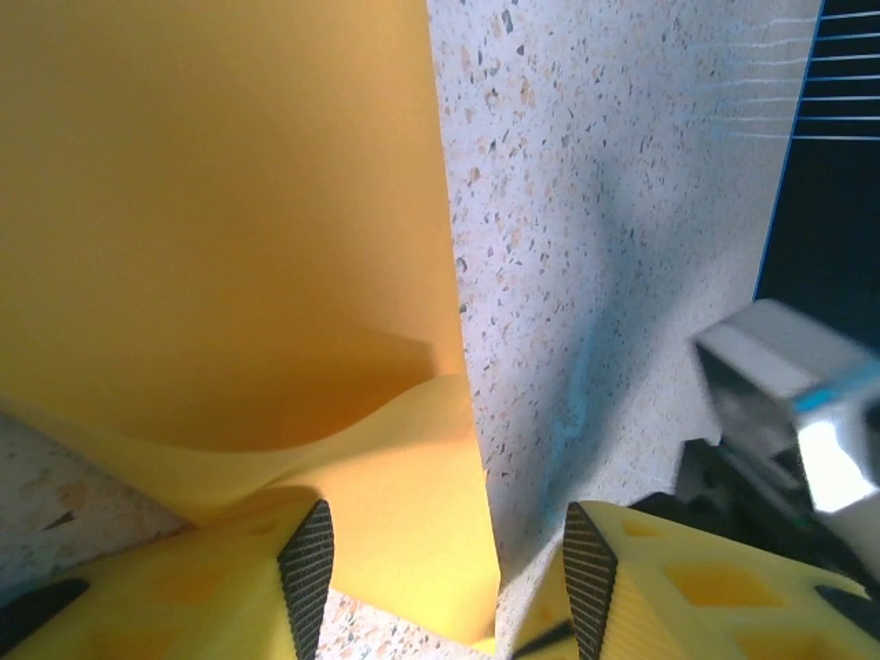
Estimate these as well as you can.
Please tell me the depth of the creased orange-yellow paper sheet at 230,308 as seen from the camera.
(A) 12.1 centimetres (B) 7.5 centimetres

(B) 7.5 centimetres

Looking at the image, how far left or right of the fingertips is the creased orange-yellow paper sheet at 230,308?
(A) 3.1 centimetres to the left (B) 3.1 centimetres to the right

(A) 3.1 centimetres to the left

quick one: wrist camera frame, up or down for the fingers to point at the creased orange-yellow paper sheet at 230,308
(A) down (B) up

(B) up

